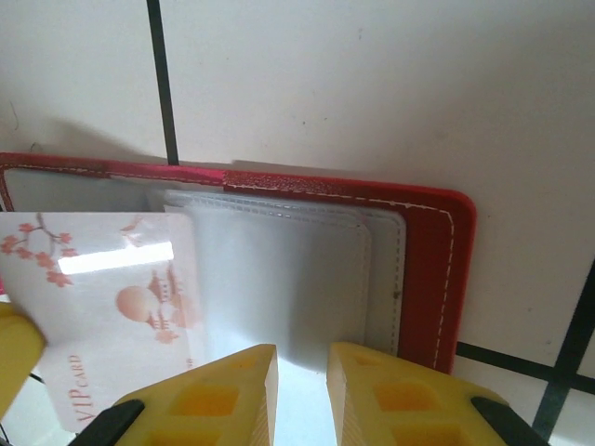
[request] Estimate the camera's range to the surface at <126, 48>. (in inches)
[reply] Around 3.7 in.
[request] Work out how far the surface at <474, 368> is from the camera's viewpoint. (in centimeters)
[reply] Around 8.4 cm.
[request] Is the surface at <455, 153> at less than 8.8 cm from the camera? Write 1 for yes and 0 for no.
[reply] 1
